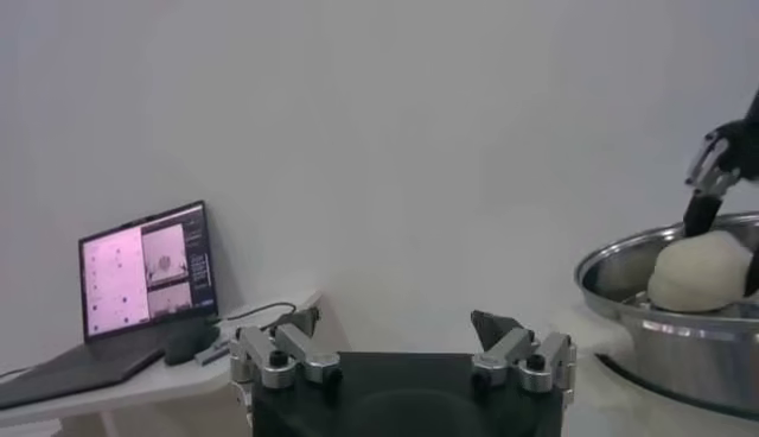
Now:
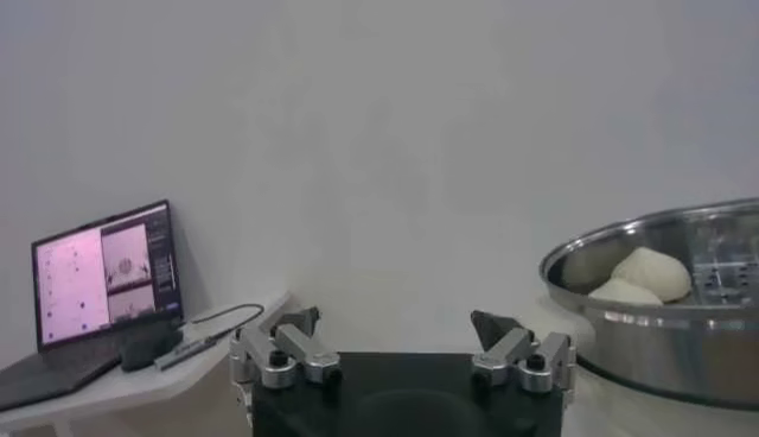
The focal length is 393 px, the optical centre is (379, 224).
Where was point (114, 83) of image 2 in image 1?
[155, 88]
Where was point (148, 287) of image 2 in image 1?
[186, 284]
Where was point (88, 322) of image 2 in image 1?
[129, 316]
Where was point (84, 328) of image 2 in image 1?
[126, 321]
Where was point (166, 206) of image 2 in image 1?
[202, 206]
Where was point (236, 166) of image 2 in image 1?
[269, 168]
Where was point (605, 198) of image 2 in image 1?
[640, 202]
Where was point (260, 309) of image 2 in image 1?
[292, 307]
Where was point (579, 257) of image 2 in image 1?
[615, 263]
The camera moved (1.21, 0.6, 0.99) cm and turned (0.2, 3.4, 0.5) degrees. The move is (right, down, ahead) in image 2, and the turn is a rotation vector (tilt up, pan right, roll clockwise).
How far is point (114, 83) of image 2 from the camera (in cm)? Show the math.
Same point in image 1: (155, 88)
Lens distortion: small
With the camera's turn undone = (155, 88) rotated by (-0.2, -3.4, -0.5) degrees = (122, 87)
Parallax in x = 122 − 114 = 8 px, too small to triangulate
Depth ≈ 87.1 cm
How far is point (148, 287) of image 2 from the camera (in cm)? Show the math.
Same point in image 1: (186, 284)
Lens distortion: small
With the camera's turn undone = (186, 284) rotated by (-0.2, -3.4, -0.5) degrees = (157, 289)
Parallax in x = 157 − 148 = 9 px, too small to triangulate
Depth ≈ 81.0 cm
